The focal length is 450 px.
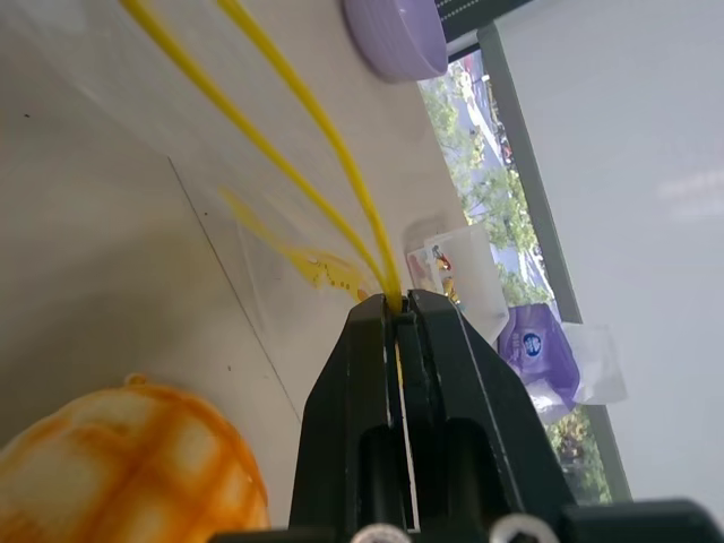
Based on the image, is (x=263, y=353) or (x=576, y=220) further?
(x=576, y=220)

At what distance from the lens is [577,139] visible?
27.06 inches

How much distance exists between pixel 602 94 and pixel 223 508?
73.3cm

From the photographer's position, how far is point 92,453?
12.2 cm

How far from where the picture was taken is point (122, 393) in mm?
143

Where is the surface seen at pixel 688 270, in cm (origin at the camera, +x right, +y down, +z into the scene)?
(51.1, 0.0, 67.8)

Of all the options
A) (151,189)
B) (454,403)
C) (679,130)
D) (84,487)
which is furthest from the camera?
(679,130)

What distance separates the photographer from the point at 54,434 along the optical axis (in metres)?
0.123

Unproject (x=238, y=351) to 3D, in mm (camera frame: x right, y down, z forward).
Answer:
(-55, 37, 208)

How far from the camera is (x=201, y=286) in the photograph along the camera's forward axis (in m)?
0.198

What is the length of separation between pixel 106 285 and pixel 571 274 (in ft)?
2.440

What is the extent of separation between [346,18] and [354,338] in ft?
1.304

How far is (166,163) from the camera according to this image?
0.192 metres

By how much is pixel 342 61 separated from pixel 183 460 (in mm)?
336

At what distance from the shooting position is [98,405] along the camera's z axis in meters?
0.134

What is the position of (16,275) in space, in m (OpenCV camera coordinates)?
(-0.105, 0.001, 0.137)

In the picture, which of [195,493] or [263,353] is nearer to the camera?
[195,493]

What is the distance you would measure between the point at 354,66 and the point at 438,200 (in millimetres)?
194

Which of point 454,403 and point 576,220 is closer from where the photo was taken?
point 454,403

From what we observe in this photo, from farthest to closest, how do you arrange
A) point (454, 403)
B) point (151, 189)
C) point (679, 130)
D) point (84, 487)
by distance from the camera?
point (679, 130)
point (151, 189)
point (84, 487)
point (454, 403)

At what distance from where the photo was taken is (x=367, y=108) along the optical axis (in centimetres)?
40.2

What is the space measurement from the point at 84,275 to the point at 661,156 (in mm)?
753

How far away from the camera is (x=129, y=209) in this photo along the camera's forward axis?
174 millimetres
